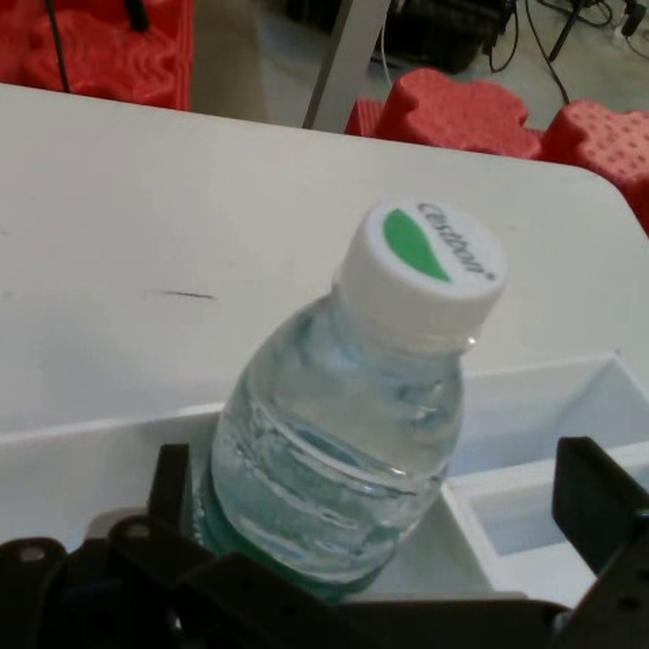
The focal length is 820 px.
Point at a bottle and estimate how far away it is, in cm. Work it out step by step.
Position in the image: (348, 431)
Edges: (260, 346), (457, 436)
Size in the image = √((457 - 260)² + (436 - 346)²) = 217 px
True size ≈ 5.2 cm
Depth = focal length × true size / size in the image = 820 × 5.2 / 217 = 19.6 cm
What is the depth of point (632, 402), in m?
0.318
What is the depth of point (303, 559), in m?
0.211
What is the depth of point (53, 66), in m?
0.621
